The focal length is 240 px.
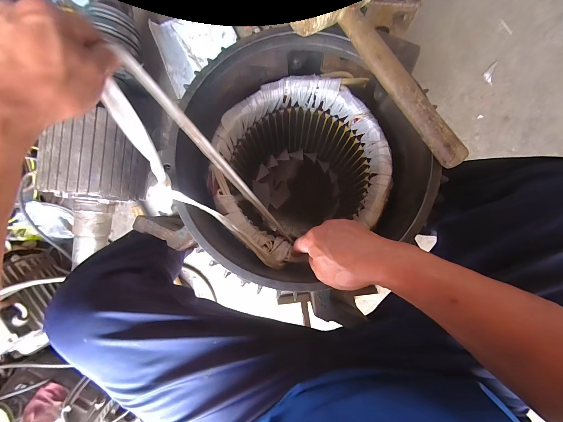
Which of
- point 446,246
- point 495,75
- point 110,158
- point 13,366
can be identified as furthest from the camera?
point 495,75

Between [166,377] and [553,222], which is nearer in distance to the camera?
[553,222]

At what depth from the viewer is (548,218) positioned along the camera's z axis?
10.40 inches

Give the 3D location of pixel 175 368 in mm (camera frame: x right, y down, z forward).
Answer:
(-139, 205, 316)

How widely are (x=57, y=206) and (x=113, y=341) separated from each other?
2.235ft

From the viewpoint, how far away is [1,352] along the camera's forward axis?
59.4 cm

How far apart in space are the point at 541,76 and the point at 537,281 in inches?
33.53

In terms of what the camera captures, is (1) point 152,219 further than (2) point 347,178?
No

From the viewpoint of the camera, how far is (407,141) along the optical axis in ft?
1.19

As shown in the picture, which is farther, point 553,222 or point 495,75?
point 495,75

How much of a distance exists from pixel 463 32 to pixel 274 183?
0.77 meters

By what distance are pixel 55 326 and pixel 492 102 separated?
1124 mm

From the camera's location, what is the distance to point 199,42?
0.78 meters

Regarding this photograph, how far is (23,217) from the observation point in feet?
2.31

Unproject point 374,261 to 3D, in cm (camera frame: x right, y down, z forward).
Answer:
(9.5, 5.1, 24.7)

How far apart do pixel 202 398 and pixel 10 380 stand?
0.72 meters

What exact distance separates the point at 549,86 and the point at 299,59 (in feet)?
2.83

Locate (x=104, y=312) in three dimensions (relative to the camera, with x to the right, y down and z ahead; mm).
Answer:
(-216, 124, 296)

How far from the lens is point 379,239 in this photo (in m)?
0.27

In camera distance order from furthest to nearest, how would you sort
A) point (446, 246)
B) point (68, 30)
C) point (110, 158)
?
point (110, 158) → point (446, 246) → point (68, 30)

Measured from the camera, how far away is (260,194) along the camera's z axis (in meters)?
0.69

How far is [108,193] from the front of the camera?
1.959 feet

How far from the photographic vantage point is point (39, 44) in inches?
6.72
